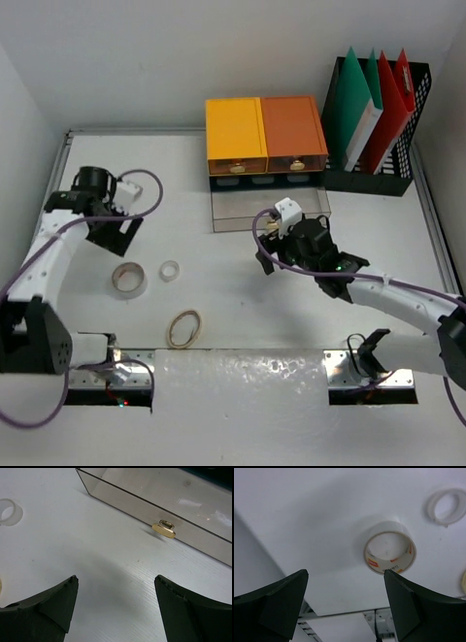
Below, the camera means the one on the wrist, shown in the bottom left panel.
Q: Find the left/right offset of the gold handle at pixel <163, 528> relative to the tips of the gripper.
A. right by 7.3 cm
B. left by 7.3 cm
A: A.
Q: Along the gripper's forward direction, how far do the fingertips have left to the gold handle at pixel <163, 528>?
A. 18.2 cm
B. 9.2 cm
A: B.
